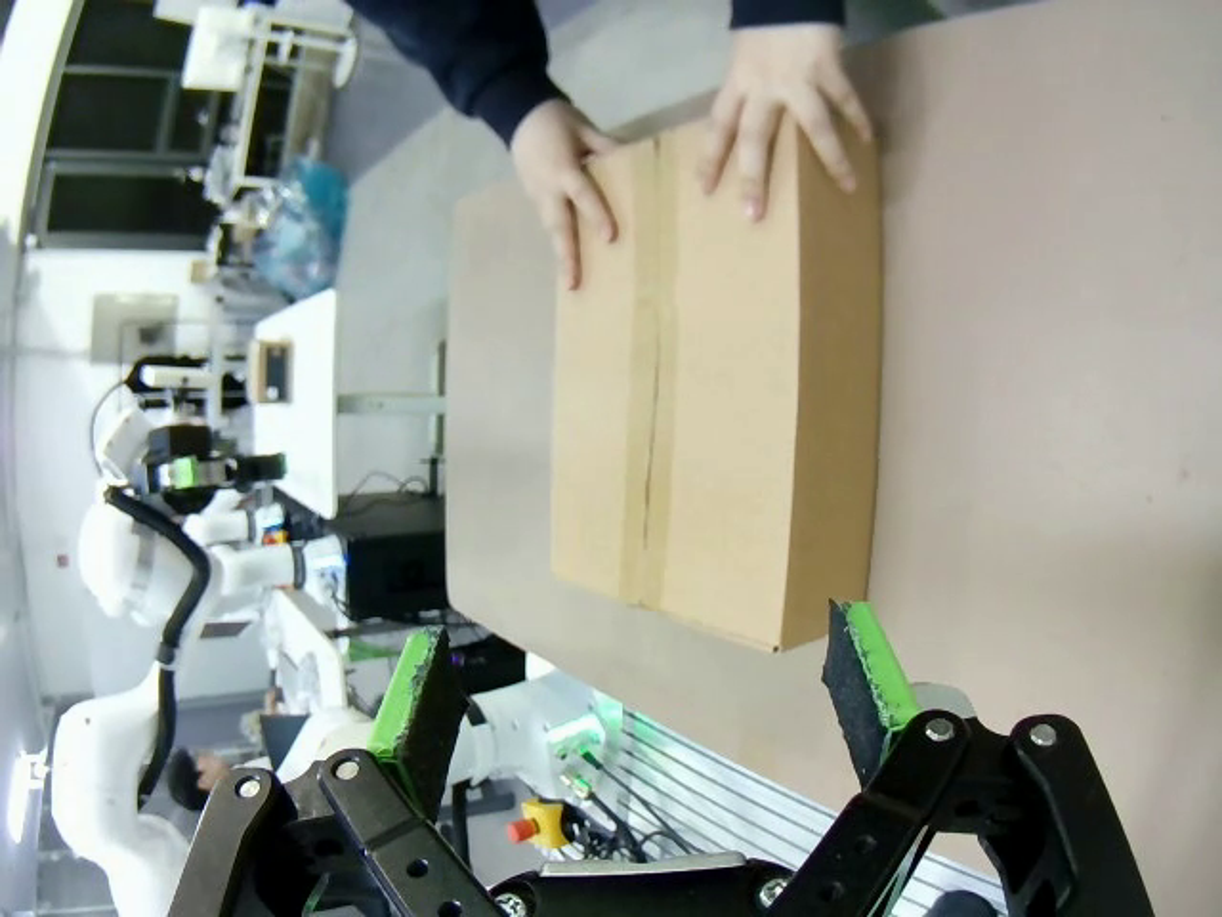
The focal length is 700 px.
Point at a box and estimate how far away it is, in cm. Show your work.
Pixel: (718, 335)
Opposite edges: (711, 631), (722, 184)
Apparent size = sqrt((722 - 711)^2 + (631 - 184)^2) = 447 px
Actual size: about 29.4 cm
Depth = focal length * actual size / apparent size = 700 * 29.4 / 447 = 46.0 cm
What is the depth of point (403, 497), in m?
2.442
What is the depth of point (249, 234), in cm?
416.6
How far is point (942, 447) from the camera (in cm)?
42.7
